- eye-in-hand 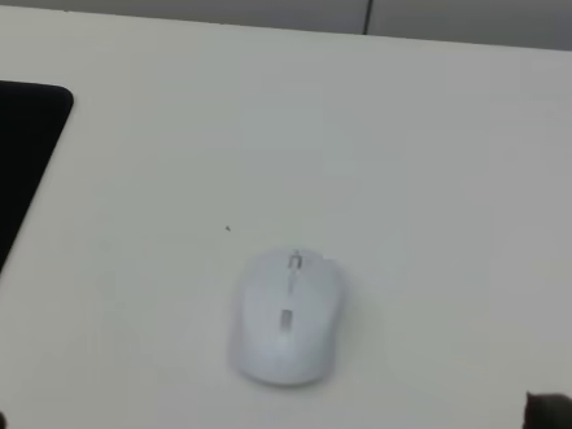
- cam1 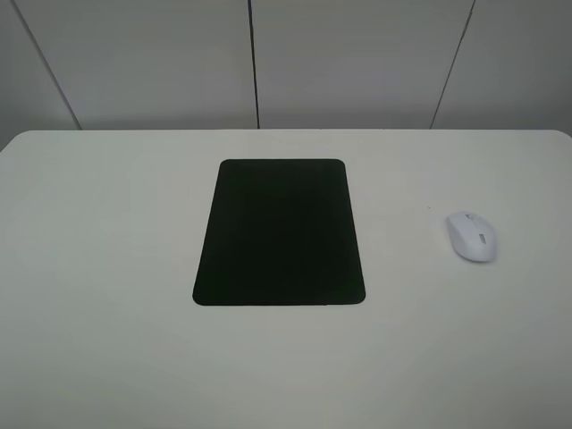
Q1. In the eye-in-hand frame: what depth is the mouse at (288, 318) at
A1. approx. 406 mm

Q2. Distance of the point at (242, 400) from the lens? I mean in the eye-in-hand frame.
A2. approx. 390 mm

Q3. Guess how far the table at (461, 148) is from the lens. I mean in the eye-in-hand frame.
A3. approx. 526 mm

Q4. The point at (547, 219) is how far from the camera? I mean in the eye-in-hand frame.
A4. approx. 491 mm

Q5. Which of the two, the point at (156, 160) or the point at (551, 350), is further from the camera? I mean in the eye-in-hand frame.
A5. the point at (156, 160)

